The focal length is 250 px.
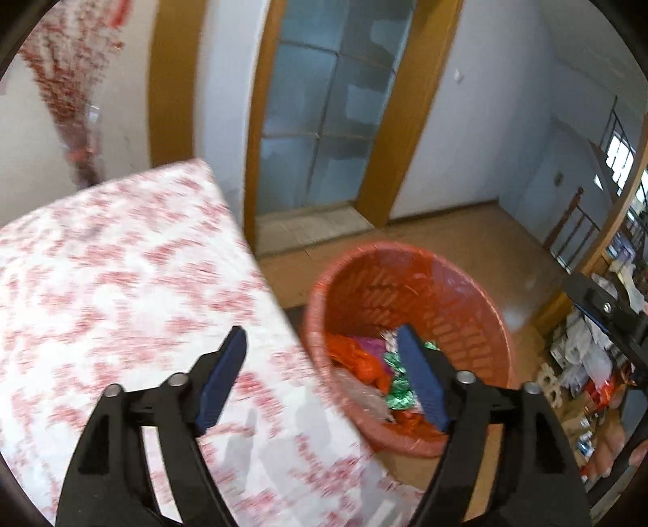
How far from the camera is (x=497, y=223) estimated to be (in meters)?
2.63

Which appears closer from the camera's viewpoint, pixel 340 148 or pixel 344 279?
pixel 344 279

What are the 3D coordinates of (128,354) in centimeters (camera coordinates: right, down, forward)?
(-16.6, 7.7, 15.4)

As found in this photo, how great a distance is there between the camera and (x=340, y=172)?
160.6cm

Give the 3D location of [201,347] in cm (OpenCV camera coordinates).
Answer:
(-10.1, 7.0, 18.2)

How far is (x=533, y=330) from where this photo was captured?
136.5cm

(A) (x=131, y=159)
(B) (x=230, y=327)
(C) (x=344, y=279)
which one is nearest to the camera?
(B) (x=230, y=327)

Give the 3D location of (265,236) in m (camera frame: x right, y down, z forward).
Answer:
(-0.338, -0.159, 1.453)

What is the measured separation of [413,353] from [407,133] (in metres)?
1.53

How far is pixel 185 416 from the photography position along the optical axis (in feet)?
0.18

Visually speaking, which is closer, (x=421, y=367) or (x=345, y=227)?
(x=421, y=367)

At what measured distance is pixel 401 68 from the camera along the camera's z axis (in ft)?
3.72

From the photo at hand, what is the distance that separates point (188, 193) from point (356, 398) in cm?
36.6

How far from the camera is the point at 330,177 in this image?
1590 mm

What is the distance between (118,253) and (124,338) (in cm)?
12.1

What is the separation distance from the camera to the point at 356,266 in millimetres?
340

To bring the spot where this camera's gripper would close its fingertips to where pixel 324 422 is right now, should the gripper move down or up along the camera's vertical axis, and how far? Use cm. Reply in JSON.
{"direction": "down", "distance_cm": 8.5}

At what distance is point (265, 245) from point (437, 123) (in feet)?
4.39

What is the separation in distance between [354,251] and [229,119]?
735mm

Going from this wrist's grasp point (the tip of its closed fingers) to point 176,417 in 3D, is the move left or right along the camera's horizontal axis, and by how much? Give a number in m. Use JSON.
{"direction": "left", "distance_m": 0.040}

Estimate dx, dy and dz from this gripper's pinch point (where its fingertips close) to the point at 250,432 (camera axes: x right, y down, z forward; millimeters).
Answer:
(-52, 86, 13)

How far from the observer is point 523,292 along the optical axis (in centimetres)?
167.1

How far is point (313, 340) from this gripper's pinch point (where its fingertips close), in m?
0.10

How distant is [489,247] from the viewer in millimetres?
2070

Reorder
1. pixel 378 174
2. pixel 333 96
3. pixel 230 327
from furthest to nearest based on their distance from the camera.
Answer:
pixel 378 174 → pixel 333 96 → pixel 230 327

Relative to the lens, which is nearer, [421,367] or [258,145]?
[421,367]

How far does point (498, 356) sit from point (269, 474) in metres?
0.30
